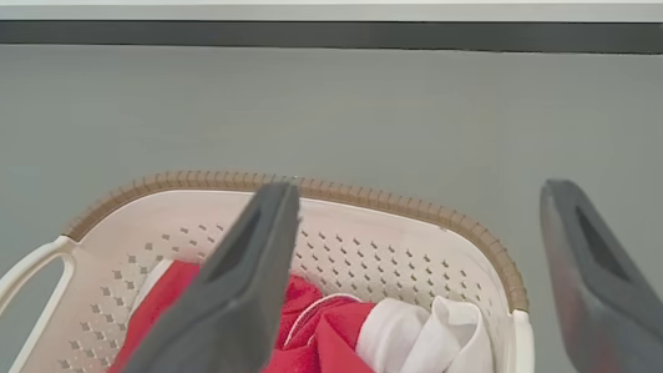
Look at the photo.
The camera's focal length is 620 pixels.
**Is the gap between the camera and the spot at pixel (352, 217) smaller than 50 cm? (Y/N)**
Y.

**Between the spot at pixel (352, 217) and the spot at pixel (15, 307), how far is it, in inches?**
13.2 in.

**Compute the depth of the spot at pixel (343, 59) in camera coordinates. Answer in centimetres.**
65.5 cm.

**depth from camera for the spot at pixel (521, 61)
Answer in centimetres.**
59.2 cm.

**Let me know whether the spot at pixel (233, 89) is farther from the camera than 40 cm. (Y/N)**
Y.

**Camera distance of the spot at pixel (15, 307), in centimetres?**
56.0 cm.

